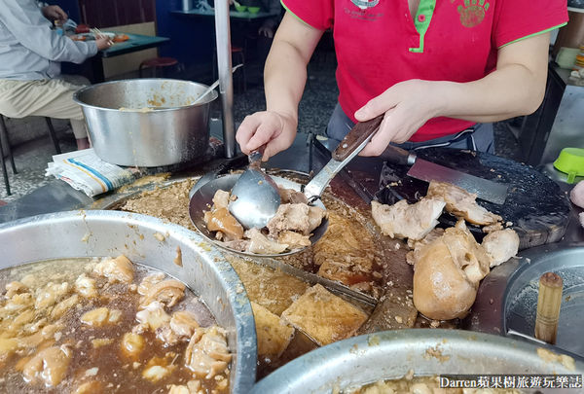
(1) Tell me: the metal ladle @ column 254, row 196 or the cleaver @ column 432, row 167, which is nearer the camera?
Solution: The metal ladle
(2) Tell me: the fried tofu block @ column 324, row 316 or the large stainless steel pot @ column 146, row 126, which is nearer the camera?
Solution: The fried tofu block
(3) Tell me: the spot at pixel column 282, row 264 or the cooked meat piece @ column 449, row 274, which is nearer the camera?
Solution: The cooked meat piece @ column 449, row 274
(4) Tell me: the spot at pixel column 481, row 130 or the spot at pixel column 133, row 332, which is nearer the camera?
Solution: The spot at pixel column 133, row 332
(5) How far away does the spot at pixel column 404, row 70 sit from the point where this was shot (cm)?
Solution: 117.7 centimeters
(6) So how far is the fried tofu block @ column 324, row 316 from the spot at pixel column 481, row 130 (cm)?
Solution: 69.0 centimeters
